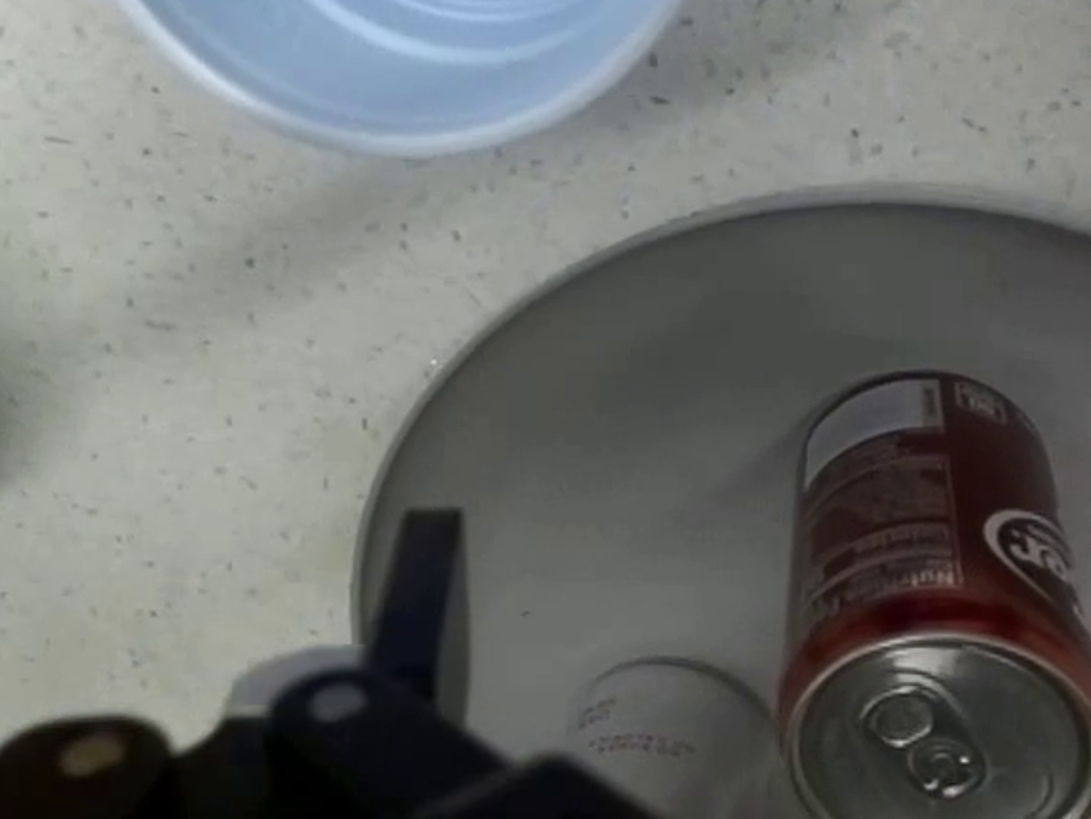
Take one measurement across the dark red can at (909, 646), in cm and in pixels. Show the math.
Actual size ≈ 5.6 cm
Opposite edges: (778, 689), (1076, 592)
Apparent size = √((1076 - 778)² + (689 - 592)²) = 313 px
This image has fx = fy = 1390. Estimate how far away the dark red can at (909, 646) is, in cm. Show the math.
Depth = focal length × actual size / apparent size = 1390 × 5.6 / 313 = 24.9 cm
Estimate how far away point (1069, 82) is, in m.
0.283
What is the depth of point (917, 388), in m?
0.304
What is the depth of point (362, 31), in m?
0.214
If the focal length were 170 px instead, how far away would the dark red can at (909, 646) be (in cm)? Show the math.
Depth = focal length × actual size / apparent size = 170 × 5.6 / 313 = 3.0 cm
